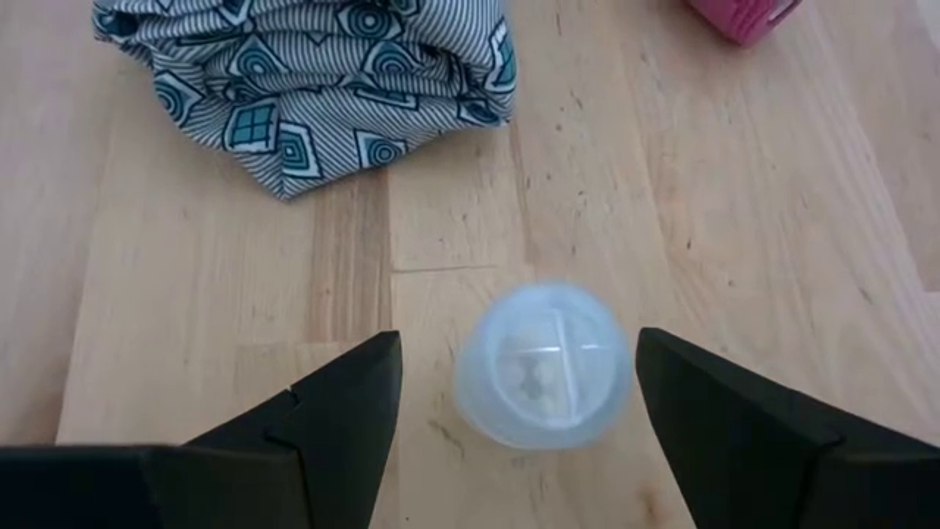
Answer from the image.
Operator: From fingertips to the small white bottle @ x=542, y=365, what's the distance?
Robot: ~2.0 centimeters
